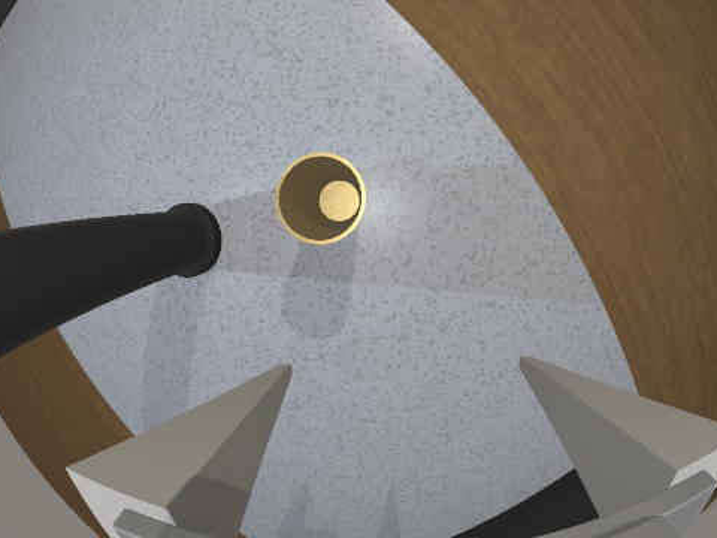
- How far away does the cup at (320, 198) sit from the point where this was shot? Answer in cm. Format: JSON
- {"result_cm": 35.7}
- the depth at pixel (511, 371)? Answer in cm. Format: JSON
- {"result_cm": 38.0}
- Guess how far pixel (257, 172) is from the lens. Answer in cm. Format: JSON
- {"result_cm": 36.2}
- What's the camera depth reading for pixel (486, 307)? Answer in cm. Format: JSON
- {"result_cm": 36.8}
- how far away is pixel (544, 490) from the camera in this shot
Answer in cm. Format: JSON
- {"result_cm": 40.8}
- What is the distance between the camera and pixel (444, 371)? Answer in cm. Format: JSON
- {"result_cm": 38.6}
- Can you measure pixel (511, 371) to the cup at (320, 198)? Answer in cm. Format: JSON
- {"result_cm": 31.3}
- What's the z-distance of pixel (593, 369) from the camera? Answer in cm. Format: JSON
- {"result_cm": 37.0}
